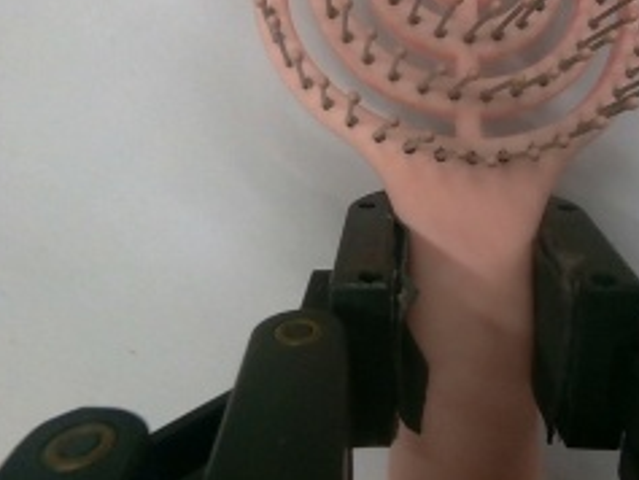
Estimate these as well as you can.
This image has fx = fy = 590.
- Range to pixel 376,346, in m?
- 0.074 metres
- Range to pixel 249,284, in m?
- 0.128 metres
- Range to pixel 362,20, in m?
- 0.080 metres
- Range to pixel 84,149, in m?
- 0.135 metres
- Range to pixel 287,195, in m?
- 0.128 metres
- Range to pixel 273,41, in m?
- 0.082 metres
